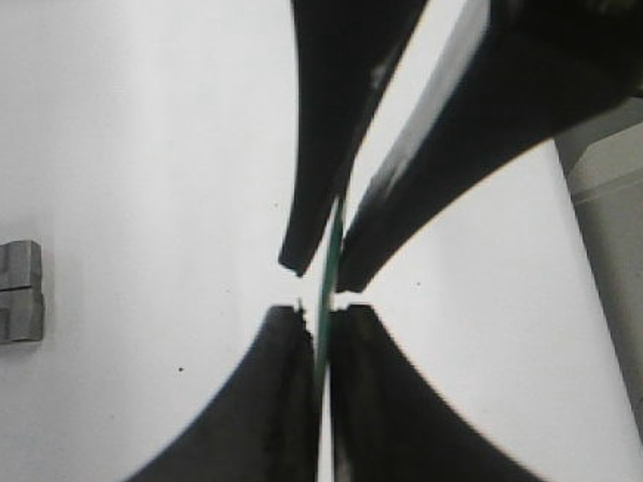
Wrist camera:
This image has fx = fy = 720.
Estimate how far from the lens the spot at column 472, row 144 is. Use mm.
The spot at column 472, row 144 sits about 112 mm away.
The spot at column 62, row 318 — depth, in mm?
Estimated at 285 mm.
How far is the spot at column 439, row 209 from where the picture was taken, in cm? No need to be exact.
Close to 13 cm.
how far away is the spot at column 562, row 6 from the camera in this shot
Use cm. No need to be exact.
Approximately 9 cm.
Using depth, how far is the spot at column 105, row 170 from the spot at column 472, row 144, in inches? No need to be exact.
Best guess: 9 in.
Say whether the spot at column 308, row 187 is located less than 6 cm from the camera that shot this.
nope
